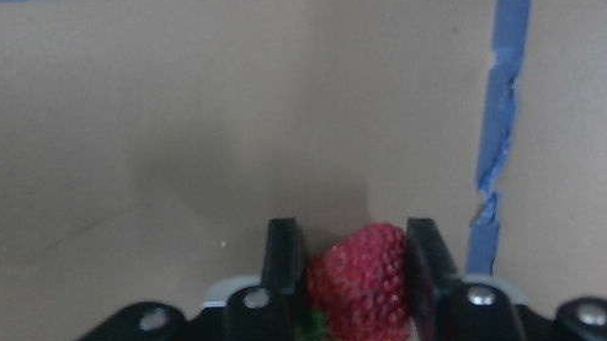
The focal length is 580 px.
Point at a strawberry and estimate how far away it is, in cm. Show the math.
Pixel: (355, 329)
Edge pixels: (309, 305), (405, 298)
Size in pixels = sqrt((405 - 309)^2 + (305 - 298)^2) = 96 px
True size ≈ 2.3 cm
Depth = focal length * true size / size in pixels = 580 * 2.3 / 96 = 13.9 cm
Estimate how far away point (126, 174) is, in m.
0.143
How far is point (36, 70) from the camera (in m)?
0.130
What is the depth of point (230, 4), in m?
0.135
